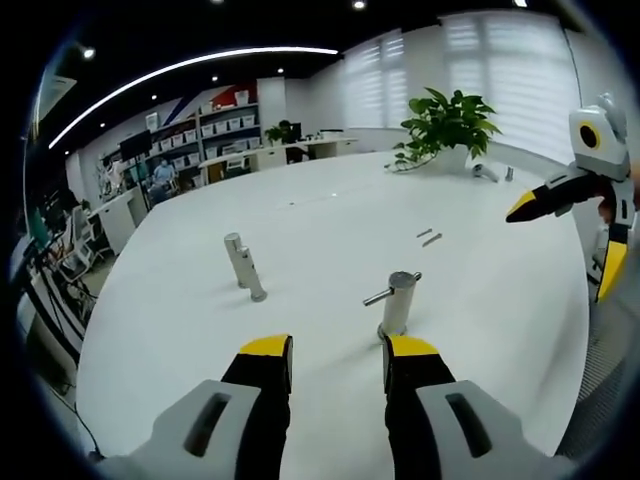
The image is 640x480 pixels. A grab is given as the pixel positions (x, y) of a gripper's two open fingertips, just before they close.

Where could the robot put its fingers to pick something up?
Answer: [[235, 280], [266, 269]]

